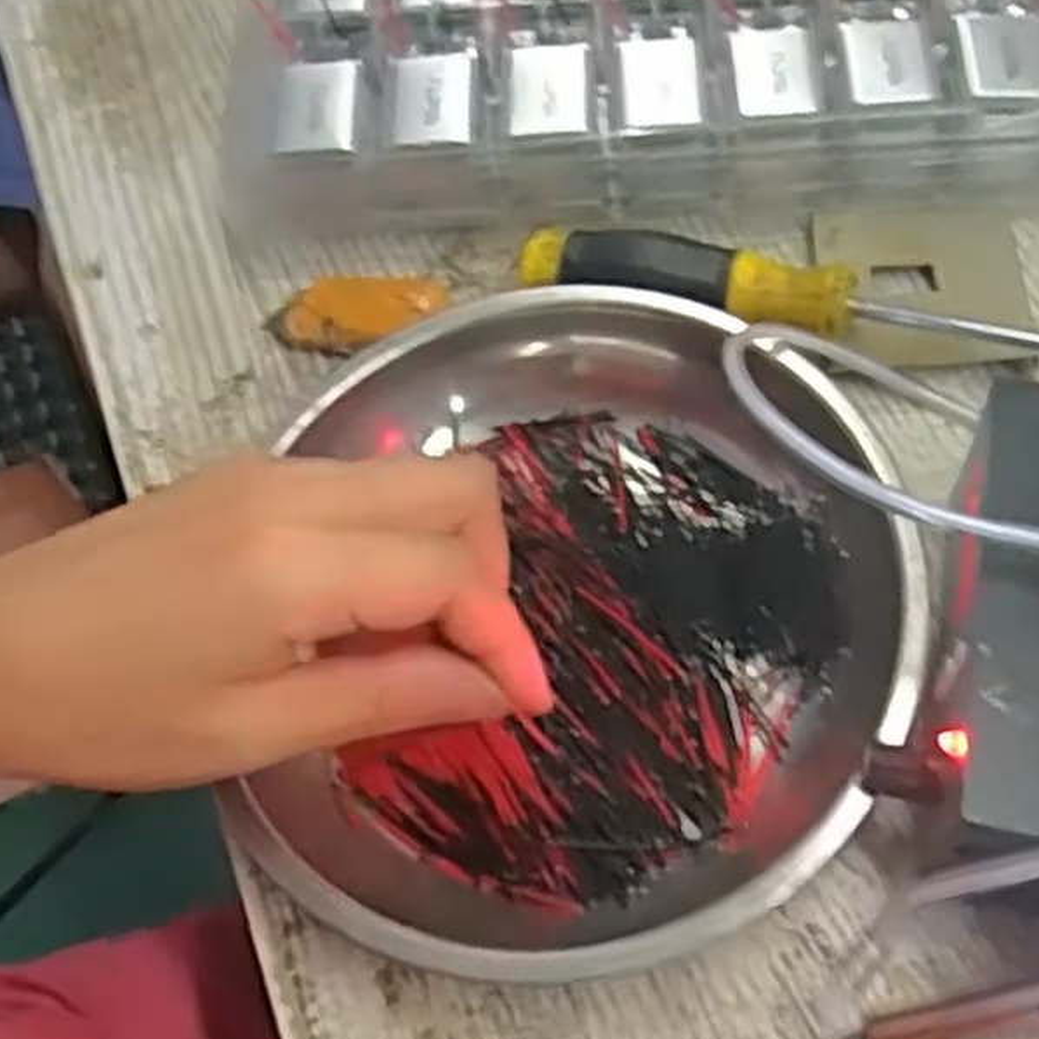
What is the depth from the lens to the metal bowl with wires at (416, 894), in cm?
32.6
